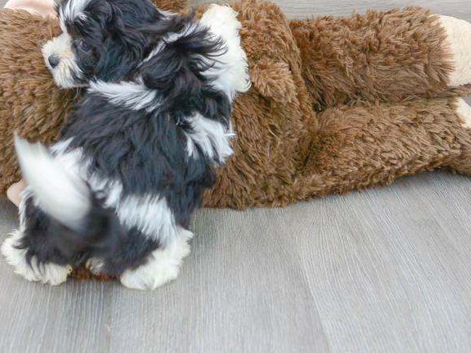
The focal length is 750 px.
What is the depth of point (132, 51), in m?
0.629
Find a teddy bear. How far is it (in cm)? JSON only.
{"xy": [283, 115], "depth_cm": 71.7}
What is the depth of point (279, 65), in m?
0.709
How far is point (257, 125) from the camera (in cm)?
71.5
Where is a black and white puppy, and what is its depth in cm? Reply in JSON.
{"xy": [127, 137], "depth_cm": 61.6}
